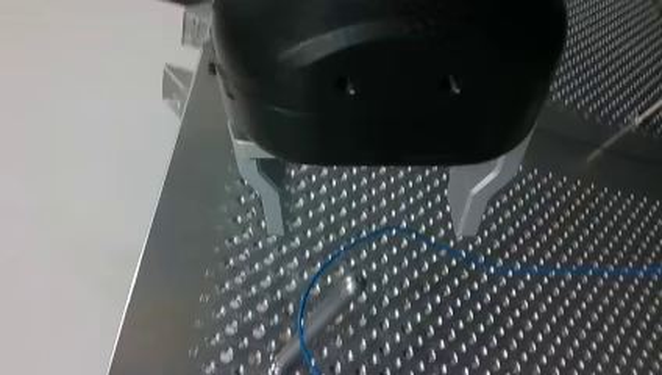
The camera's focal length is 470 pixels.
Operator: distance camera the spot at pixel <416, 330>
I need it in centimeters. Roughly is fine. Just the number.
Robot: 39
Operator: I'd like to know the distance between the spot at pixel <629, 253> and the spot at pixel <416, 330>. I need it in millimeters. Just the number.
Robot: 294
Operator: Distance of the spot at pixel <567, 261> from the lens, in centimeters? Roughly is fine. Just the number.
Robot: 49
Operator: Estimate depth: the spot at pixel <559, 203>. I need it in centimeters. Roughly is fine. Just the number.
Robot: 53
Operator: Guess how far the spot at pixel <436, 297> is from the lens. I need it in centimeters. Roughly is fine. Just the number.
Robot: 42
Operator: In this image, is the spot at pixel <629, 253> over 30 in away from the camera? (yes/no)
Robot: no
